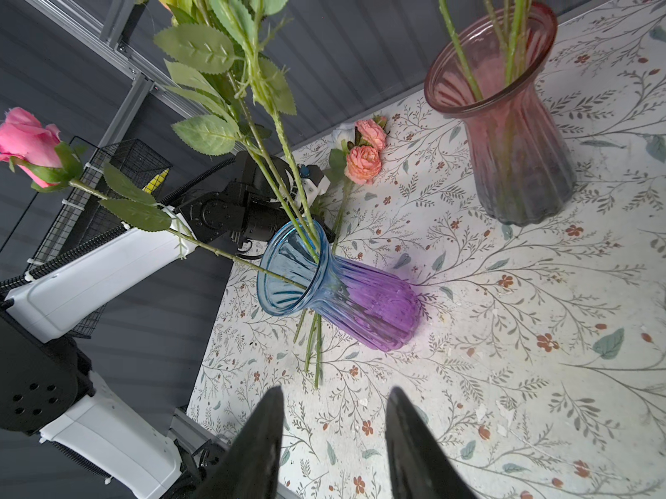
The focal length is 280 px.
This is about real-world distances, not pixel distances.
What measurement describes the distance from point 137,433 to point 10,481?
413 millimetres

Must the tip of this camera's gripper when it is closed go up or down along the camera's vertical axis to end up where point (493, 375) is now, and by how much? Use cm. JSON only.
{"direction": "down", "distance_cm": 8.8}

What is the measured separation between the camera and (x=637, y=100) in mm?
328

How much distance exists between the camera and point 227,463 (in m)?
0.064

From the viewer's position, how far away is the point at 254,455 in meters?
0.066

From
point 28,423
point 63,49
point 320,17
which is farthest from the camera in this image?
point 63,49

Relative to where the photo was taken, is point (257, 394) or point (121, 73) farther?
point (121, 73)

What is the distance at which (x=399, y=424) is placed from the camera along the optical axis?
77 mm

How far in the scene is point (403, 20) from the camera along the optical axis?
0.508 meters

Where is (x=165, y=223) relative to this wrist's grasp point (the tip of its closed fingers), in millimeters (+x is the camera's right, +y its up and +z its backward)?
(-165, 73, -183)

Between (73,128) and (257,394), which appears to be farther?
(73,128)

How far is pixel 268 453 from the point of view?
0.248 feet

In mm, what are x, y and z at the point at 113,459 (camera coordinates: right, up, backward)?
(-277, -249, -361)

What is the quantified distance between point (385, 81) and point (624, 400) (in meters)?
0.630

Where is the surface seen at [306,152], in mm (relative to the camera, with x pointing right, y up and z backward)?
(-74, 256, -782)

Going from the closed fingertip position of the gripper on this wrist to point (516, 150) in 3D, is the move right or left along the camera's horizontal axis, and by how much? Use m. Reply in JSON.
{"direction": "right", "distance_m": 0.177}

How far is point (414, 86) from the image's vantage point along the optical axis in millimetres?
624

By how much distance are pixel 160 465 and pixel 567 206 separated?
2.049ft

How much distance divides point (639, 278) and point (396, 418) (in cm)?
34.8

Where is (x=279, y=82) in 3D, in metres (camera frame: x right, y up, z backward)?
(-0.038, 0.112, -0.197)

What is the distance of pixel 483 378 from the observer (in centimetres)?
33.2

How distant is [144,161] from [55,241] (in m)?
0.250

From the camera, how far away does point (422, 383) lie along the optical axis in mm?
374

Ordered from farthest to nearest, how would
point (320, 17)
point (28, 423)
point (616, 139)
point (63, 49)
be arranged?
point (63, 49)
point (320, 17)
point (616, 139)
point (28, 423)

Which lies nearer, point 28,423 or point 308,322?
point 28,423

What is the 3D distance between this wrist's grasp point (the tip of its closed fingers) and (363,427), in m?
0.365

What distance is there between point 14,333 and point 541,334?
1.766ft
